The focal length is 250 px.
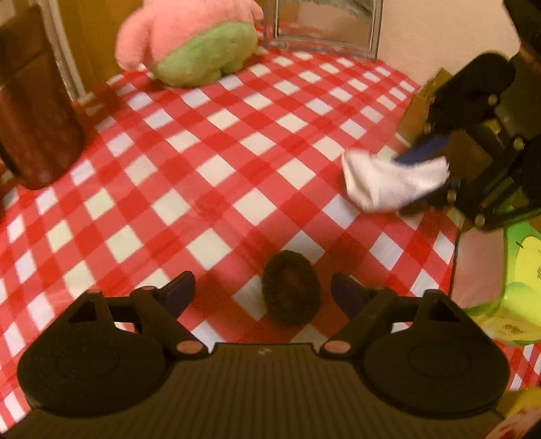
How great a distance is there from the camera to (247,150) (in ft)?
0.807

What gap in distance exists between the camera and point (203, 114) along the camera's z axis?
269 millimetres

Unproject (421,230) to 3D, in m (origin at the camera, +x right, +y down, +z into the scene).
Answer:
(0.157, 0.017, 0.215)

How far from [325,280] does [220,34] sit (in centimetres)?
28.4

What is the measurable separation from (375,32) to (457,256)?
403mm

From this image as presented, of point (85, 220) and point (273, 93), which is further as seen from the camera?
point (273, 93)

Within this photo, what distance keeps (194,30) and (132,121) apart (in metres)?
0.131

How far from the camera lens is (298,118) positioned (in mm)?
277

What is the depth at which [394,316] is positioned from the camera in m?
0.079

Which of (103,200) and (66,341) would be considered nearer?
(66,341)

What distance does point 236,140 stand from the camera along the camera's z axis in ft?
0.826

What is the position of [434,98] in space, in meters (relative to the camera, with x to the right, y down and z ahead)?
(0.138, -0.093, 0.153)

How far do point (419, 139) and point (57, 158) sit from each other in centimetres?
35.0

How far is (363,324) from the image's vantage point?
0.069m

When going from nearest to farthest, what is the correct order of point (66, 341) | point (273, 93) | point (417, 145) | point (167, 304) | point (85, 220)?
1. point (66, 341)
2. point (167, 304)
3. point (417, 145)
4. point (85, 220)
5. point (273, 93)

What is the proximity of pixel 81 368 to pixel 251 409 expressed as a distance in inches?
1.70

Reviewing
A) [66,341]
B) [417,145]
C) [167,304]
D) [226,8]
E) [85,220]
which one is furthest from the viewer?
[226,8]

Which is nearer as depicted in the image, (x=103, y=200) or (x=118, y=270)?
(x=118, y=270)

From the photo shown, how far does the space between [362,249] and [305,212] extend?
5.9cm

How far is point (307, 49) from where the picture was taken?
0.368 meters

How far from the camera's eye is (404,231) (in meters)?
0.212

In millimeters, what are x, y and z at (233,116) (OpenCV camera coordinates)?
(-34, -111, 271)

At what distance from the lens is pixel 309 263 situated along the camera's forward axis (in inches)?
7.29
